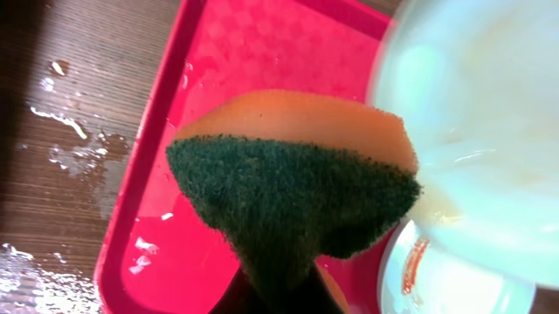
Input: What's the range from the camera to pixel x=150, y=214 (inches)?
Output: 8.4in, roughly.
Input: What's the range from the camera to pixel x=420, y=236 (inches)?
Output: 10.8in, roughly.
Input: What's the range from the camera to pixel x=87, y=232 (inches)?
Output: 8.1in, roughly.
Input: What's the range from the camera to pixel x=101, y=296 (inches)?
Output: 7.7in, roughly.
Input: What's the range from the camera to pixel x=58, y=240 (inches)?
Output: 7.9in, roughly.
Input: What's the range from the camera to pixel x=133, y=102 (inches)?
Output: 8.2in, roughly.
